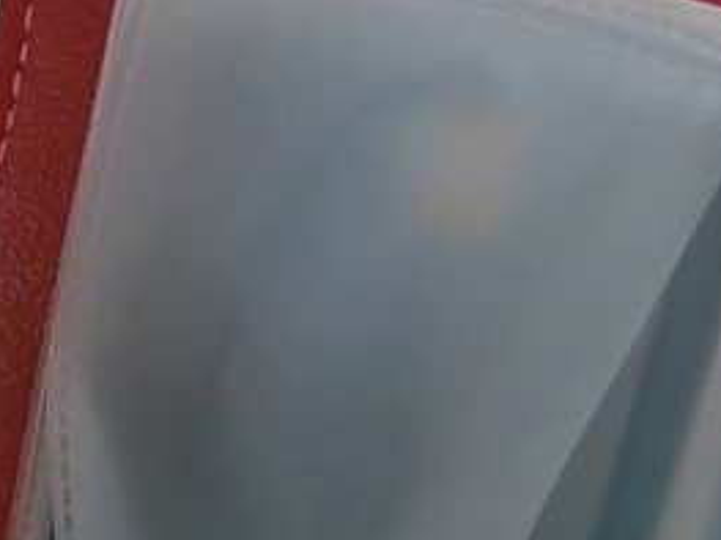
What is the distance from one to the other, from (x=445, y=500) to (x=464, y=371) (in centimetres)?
1.2

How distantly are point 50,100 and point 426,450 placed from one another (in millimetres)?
46

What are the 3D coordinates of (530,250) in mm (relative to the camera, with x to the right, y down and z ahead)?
(14, -2, 94)

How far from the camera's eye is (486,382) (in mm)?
96

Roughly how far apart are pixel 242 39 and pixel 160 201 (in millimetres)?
15

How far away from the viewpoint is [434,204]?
0.301 ft

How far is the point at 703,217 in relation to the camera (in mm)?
97

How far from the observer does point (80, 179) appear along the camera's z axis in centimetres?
9.5

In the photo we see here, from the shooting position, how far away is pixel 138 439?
9.3 cm

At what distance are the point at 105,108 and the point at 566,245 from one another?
0.136 feet

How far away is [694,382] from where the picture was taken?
99mm

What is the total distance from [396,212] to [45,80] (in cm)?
3.4

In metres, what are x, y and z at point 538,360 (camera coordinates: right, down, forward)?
(0.015, 0.008, 0.096)

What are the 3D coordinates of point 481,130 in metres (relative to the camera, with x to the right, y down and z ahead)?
(0.010, -0.012, 0.091)

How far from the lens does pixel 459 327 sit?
9.4 cm

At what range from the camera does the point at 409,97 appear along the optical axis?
90 millimetres

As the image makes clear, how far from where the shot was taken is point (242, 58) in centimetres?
8.9
